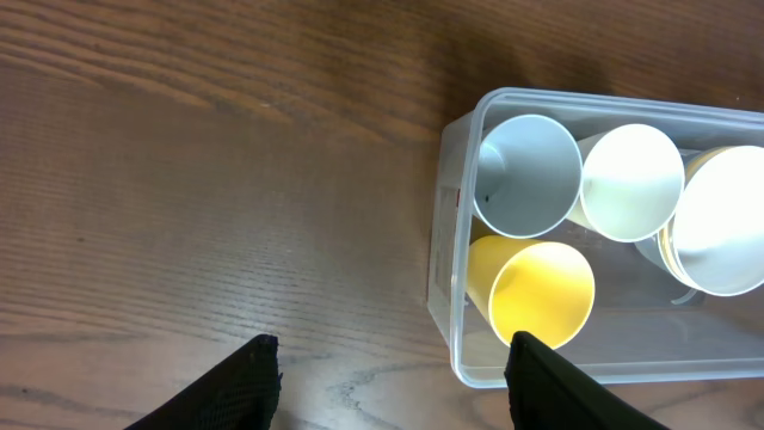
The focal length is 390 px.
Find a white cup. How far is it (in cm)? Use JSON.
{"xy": [529, 161], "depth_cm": 28.8}
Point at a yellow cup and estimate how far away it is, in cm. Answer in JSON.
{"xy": [529, 275], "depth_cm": 30.3}
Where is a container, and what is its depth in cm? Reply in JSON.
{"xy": [661, 333], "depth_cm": 36.6}
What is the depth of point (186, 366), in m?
0.308
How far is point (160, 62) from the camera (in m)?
0.276
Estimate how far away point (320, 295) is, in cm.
32.0
